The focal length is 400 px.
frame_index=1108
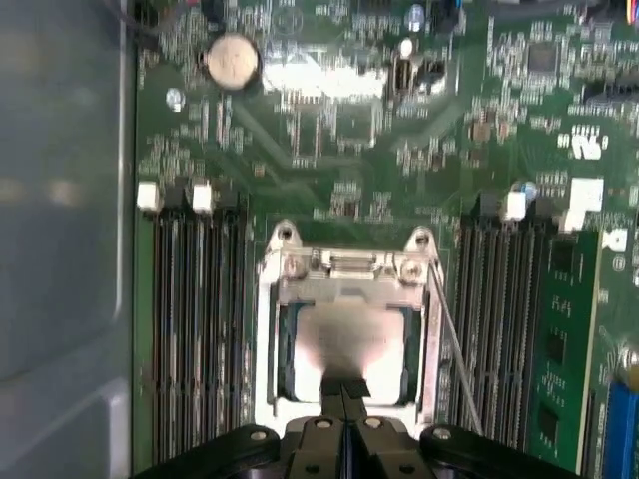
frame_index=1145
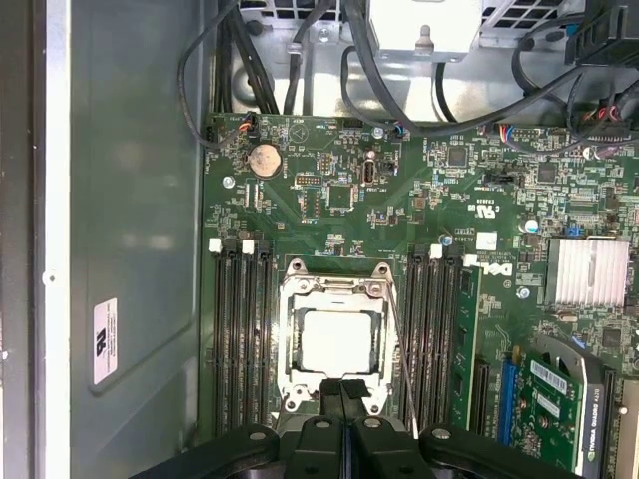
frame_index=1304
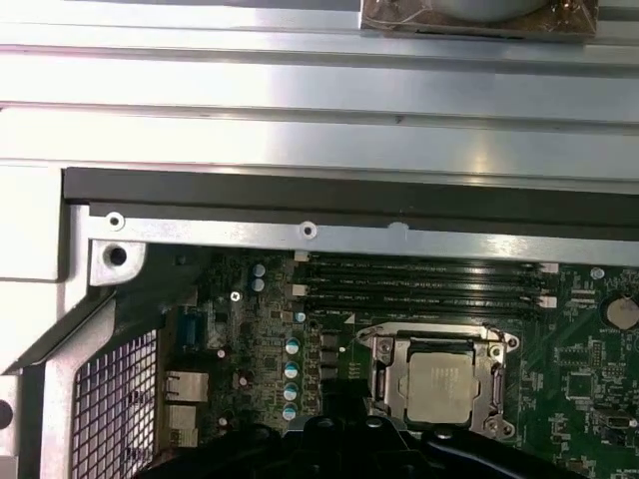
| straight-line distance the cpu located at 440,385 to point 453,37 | 9.3 inches |
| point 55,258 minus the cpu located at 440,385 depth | -5.6 inches |
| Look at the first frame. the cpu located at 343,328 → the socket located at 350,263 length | 1.0 inches |
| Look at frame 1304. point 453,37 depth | 10.8 inches |
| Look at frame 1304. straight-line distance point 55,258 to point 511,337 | 9.8 inches |
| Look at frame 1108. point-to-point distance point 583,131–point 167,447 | 8.6 inches |
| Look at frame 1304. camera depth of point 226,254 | 10.0 inches |
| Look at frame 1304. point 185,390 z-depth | 8.8 inches |
